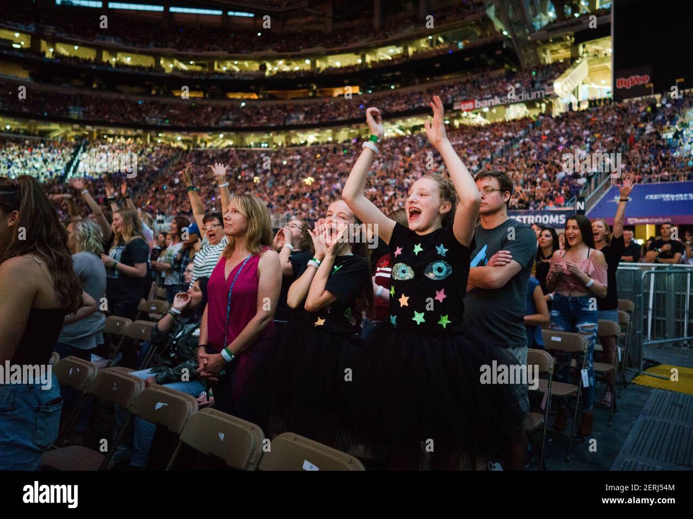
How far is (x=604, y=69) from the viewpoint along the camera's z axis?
26882 mm

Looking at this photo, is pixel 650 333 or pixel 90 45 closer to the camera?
pixel 650 333

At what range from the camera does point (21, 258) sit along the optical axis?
1.82 meters

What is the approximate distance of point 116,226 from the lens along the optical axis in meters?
4.84

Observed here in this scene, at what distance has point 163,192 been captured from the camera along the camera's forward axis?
2794 cm

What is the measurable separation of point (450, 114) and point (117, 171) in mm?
22981

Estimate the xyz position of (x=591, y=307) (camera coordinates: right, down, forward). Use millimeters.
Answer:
(2234, 434, 3992)

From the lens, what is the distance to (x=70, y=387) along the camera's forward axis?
3024 millimetres

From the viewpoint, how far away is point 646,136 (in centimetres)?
1645

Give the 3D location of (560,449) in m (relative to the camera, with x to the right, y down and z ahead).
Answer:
(1.74, 1.55, 3.57)

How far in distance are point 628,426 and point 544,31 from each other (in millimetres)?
26724

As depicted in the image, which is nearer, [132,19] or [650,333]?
[650,333]

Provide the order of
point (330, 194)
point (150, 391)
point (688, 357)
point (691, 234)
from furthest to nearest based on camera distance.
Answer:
1. point (330, 194)
2. point (691, 234)
3. point (688, 357)
4. point (150, 391)

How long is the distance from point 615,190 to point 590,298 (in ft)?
42.4

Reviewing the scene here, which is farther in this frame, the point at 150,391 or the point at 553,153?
the point at 553,153

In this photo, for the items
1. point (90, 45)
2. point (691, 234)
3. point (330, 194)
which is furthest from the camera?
point (90, 45)

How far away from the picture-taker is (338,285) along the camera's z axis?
233 centimetres

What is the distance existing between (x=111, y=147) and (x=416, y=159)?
21269 mm

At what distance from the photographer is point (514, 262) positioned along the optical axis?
240 centimetres

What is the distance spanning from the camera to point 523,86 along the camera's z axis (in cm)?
2605

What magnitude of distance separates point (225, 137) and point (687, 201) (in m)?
34.7

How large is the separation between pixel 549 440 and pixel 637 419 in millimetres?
1066

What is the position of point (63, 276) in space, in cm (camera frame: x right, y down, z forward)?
(-123, 7, 192)
